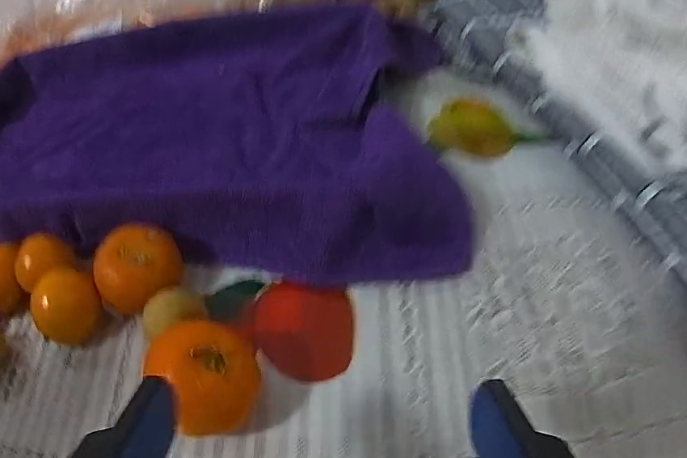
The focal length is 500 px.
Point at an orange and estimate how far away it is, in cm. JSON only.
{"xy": [206, 360], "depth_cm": 16.0}
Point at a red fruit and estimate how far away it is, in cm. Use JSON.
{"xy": [301, 327], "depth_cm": 20.3}
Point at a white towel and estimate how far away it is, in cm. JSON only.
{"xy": [677, 75], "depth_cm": 19.2}
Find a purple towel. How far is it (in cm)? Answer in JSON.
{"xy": [251, 137], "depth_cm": 28.4}
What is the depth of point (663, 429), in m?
0.150
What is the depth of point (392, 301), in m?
0.206
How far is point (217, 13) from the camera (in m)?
0.346
